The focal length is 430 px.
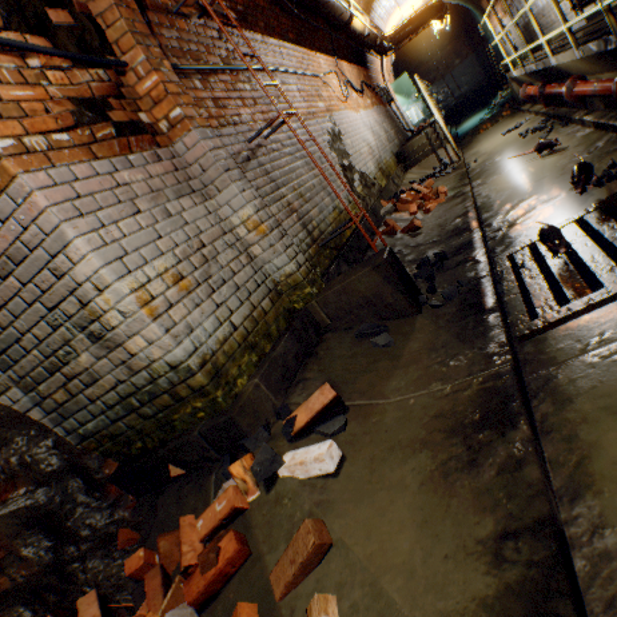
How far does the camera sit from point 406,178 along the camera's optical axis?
31.3 ft

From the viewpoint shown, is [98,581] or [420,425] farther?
[98,581]

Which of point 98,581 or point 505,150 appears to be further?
point 505,150

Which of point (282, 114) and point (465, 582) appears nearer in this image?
point (465, 582)

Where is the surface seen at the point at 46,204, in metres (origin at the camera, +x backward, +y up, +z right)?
(-2.25, 0.51, -1.27)

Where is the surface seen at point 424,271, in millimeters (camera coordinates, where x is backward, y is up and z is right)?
(-3926, 347, 1102)

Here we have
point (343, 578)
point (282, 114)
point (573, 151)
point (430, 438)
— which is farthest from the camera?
point (573, 151)

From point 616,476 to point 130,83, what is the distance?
370 cm

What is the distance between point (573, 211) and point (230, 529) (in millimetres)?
3512

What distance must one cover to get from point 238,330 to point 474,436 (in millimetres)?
1671

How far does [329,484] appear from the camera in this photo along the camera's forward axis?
203 cm

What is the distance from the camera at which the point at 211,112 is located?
4021 mm

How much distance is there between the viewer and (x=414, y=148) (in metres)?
10.5

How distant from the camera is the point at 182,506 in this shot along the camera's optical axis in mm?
2584

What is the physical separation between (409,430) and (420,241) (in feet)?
11.2

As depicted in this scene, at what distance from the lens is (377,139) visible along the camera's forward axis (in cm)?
1011

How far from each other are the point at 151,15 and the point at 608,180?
4.14 meters

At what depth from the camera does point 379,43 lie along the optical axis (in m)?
11.5

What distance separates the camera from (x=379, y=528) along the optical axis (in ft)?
5.63

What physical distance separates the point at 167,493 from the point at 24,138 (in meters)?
2.12

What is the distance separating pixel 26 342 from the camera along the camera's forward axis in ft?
9.06

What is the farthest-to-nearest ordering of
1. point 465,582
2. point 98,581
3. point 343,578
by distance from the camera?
point 98,581 > point 343,578 > point 465,582

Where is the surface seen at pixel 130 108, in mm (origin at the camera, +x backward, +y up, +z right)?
(-3096, 1385, -1214)
